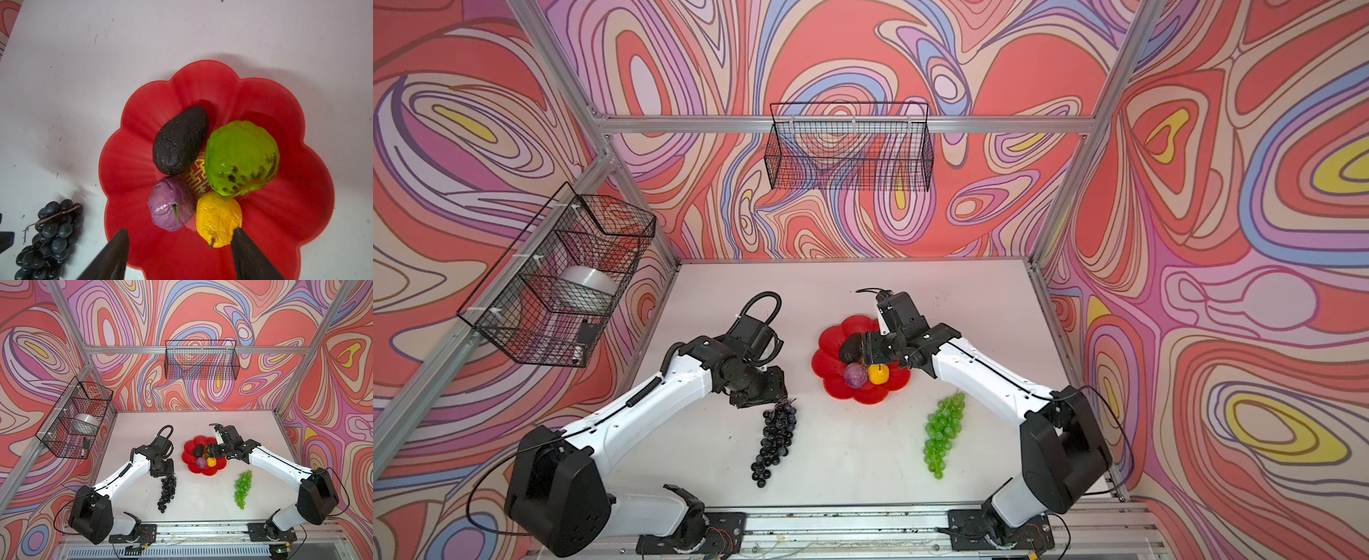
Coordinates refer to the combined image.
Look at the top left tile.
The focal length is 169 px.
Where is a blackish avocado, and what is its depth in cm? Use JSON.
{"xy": [181, 140], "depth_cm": 19.3}
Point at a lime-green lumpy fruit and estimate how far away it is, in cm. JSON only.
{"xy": [240, 158], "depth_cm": 15.1}
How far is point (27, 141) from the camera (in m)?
0.358
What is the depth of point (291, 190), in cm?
17.6
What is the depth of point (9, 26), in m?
0.489
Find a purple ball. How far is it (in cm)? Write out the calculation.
Position in the image: (170, 208)
Endpoints: (149, 210), (194, 197)
Span in pixels = √((194 − 149)² + (210 − 197)²) = 47 px
Physical span ≈ 5.4 cm
Depth = focal length × physical span / span in pixels = 169 × 5.4 / 47 = 19.4 cm
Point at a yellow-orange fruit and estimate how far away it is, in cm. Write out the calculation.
Position in the image: (217, 218)
Endpoints: (196, 219), (242, 219)
Span in pixels = 242 − 196 = 46 px
Physical span ≈ 5.0 cm
Depth = focal length × physical span / span in pixels = 169 × 5.0 / 46 = 18.4 cm
